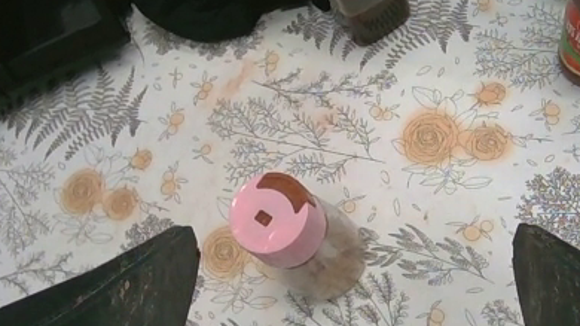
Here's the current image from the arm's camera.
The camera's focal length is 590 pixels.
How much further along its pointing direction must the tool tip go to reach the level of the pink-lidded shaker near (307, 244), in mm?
90 millimetres
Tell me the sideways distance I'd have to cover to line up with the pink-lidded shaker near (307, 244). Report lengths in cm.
Left 2.7 centimetres
